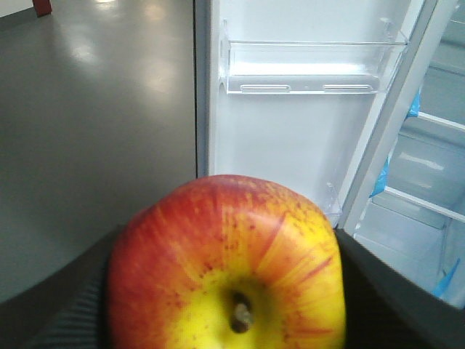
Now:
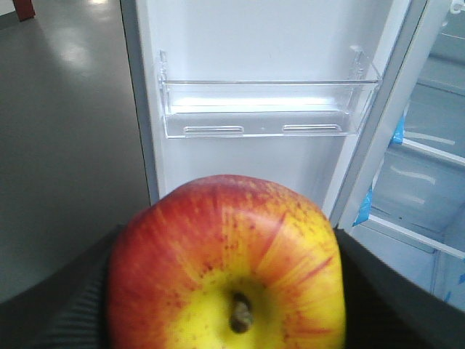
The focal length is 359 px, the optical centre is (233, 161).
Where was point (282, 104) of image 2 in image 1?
[320, 69]
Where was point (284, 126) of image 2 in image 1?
[324, 86]
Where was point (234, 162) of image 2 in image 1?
[273, 124]
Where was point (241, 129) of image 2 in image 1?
[288, 88]
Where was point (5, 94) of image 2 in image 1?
[27, 86]
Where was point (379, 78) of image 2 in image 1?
[407, 41]
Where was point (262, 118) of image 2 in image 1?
[305, 80]
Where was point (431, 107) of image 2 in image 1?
[442, 88]
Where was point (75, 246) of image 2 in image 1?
[101, 224]
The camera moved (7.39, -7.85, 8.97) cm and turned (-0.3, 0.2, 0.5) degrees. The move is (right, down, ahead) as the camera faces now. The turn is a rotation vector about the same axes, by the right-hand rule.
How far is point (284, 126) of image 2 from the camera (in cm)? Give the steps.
Match in image 1: (324, 86)
Lens distortion: small
With the camera's turn undone = (324, 86) rotated by (0.3, -0.2, -0.5) degrees = (322, 83)
Parallax in y = 83 - 126 = -43 px
Pixels from centre = 83 - 161 = -78 px
Depth = (focal length * move down - pixels from centre * move ahead) / parallax = (359 * (-7.85) - (-78) * 8.97) / (-43) = (-2818.15 - (-699.66)) / (-43) = -2118.49 / (-43) = 49.3 cm
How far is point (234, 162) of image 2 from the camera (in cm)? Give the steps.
Match in image 1: (273, 124)
Lens distortion: small
With the camera's turn undone = (273, 124) rotated by (0.3, -0.2, -0.5) degrees = (271, 122)
Parallax in y = 122 - 162 = -40 px
Pixels from centre = 122 - 161 = -39 px
Depth = (focal length * move down - pixels from centre * move ahead) / parallax = (359 * (-7.85) - (-39) * 8.97) / (-40) = (-2818.15 - (-349.83)) / (-40) = -2468.32 / (-40) = 61.7 cm
